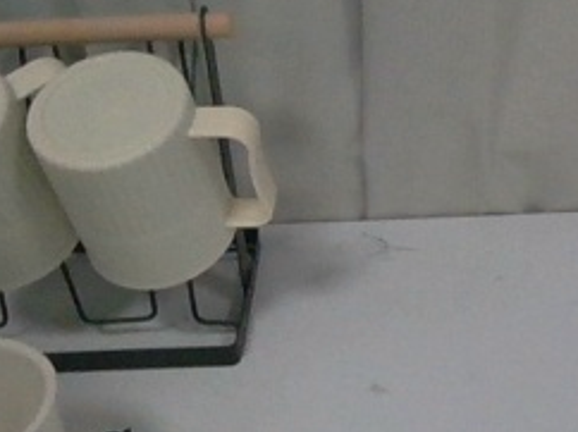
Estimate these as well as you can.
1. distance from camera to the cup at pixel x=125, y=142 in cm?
41.9
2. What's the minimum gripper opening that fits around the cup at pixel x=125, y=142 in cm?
9.5
